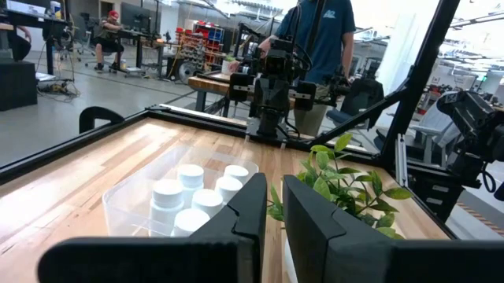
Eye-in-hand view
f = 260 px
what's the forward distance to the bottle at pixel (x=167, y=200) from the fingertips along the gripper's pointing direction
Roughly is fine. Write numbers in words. One hundred sixty-two millimetres
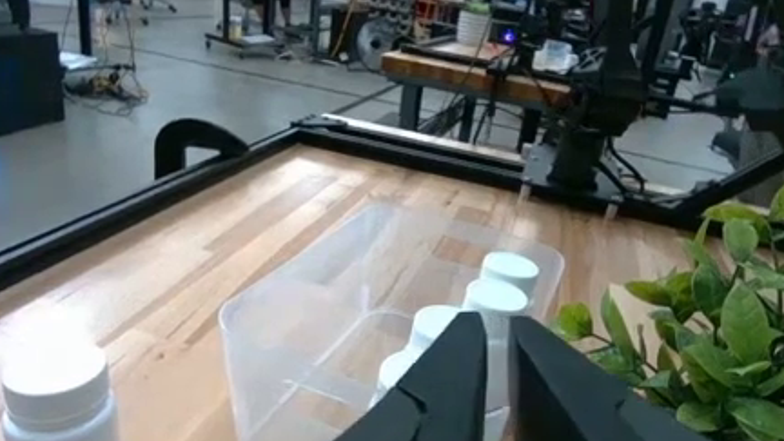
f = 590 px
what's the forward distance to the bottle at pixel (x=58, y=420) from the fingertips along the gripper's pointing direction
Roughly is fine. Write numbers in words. Ninety-one millimetres
